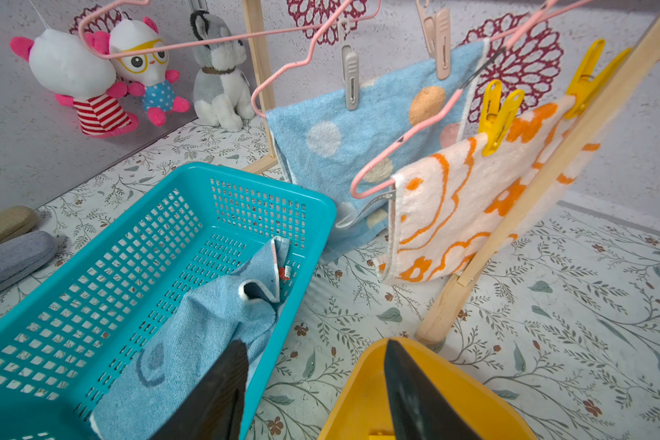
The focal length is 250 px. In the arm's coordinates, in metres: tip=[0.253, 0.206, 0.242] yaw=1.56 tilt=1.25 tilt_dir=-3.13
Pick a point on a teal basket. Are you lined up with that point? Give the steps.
Teal basket: pixel (255, 178)
Going straight down, the gripper lands at: (326, 424)
Gap right in the image: about -0.099 m
Gap up in the image: about 0.260 m
Image right, in the arm's axes = (cos(yaw), sin(yaw)) = (cos(1.56), sin(1.56)) = (0.011, 1.000)
Image up, in the arm's axes = (-sin(yaw), cos(yaw)) = (-1.000, 0.011)
Move = gap right * image right + gap up * image up = -0.099 * (0.011, 1.000) + 0.260 * (-1.000, 0.011) = (-0.261, -0.096) m
New position = tip + move = (0.253, 0.206) + (-0.261, -0.096) = (-0.008, 0.110) m
Length of the move = sqrt((-0.261)^2 + (-0.096)^2) = 0.278 m
Lined up (within 0.02 m)? 0.278 >= 0.02, so no
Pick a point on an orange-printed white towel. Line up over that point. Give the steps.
Orange-printed white towel: pixel (461, 198)
Going straight down, the gripper lands at: (326, 424)
Gap right in the image: about 0.140 m
Gap up in the image: about 0.156 m
Image right, in the arm's axes = (cos(yaw), sin(yaw)) = (cos(1.56), sin(1.56)) = (0.011, 1.000)
Image up, in the arm's axes = (-sin(yaw), cos(yaw)) = (-1.000, 0.011)
Move = gap right * image right + gap up * image up = 0.140 * (0.011, 1.000) + 0.156 * (-1.000, 0.011) = (-0.154, 0.142) m
New position = tip + move = (0.253, 0.206) + (-0.154, 0.142) = (0.099, 0.348) m
Length of the move = sqrt((-0.154)^2 + 0.142^2) = 0.209 m
Lined up already (within 0.02 m)? 0.209 >= 0.02, so no
